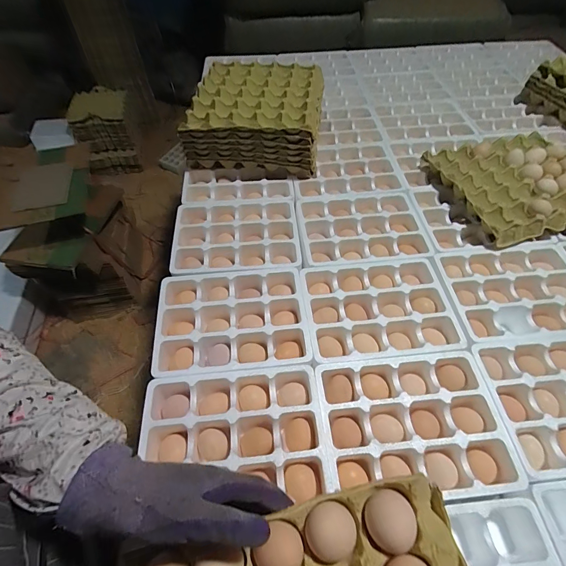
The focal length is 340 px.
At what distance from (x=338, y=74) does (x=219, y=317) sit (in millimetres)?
886

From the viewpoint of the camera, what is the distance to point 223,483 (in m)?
0.27

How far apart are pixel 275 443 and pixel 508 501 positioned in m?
0.29

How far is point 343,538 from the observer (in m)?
0.28

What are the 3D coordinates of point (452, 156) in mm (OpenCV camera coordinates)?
(374, -278, 751)

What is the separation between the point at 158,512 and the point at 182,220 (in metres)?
0.55

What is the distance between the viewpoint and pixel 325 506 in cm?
29.2

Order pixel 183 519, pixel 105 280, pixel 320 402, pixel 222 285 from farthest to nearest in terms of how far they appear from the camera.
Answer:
pixel 105 280, pixel 222 285, pixel 320 402, pixel 183 519

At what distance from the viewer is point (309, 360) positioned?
1.700 feet

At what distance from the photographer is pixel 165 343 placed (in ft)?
1.76

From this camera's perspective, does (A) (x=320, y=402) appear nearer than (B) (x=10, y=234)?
Yes

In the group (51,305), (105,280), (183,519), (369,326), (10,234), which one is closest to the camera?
(183,519)

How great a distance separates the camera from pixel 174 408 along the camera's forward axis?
1.674 ft

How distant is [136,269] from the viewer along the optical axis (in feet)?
5.09

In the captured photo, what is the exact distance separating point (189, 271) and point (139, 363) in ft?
3.24

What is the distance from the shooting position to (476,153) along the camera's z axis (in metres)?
0.75

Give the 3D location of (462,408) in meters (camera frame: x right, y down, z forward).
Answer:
(0.268, 0.187, 0.510)

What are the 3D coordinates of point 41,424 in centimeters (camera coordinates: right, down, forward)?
(-18.3, 10.8, 26.0)

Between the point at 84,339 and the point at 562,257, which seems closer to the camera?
the point at 562,257

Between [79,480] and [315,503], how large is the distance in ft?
0.61

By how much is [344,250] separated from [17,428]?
0.56m

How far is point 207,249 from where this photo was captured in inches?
25.64

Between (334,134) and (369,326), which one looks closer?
(369,326)
